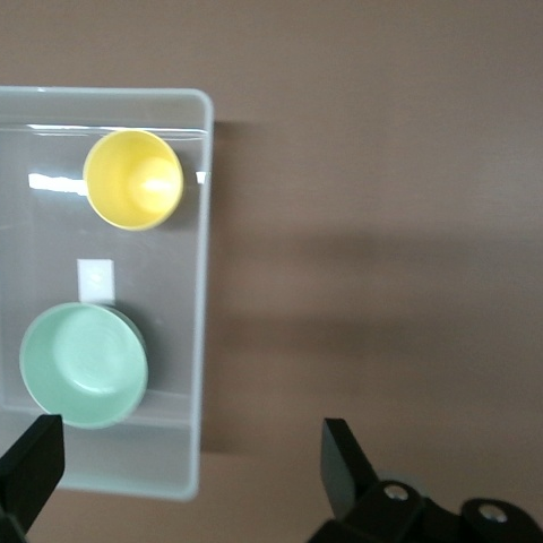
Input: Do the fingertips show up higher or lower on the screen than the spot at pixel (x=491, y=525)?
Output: Higher
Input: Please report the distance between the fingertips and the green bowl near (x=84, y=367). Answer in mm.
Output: Approx. 316 mm
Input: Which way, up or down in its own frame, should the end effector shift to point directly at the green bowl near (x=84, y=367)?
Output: Down
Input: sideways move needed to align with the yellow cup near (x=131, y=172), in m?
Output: Left by 0.076 m
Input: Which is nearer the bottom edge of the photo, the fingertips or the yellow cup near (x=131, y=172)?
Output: The fingertips
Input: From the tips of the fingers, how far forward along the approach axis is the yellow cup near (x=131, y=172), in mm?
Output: Approx. 265 mm
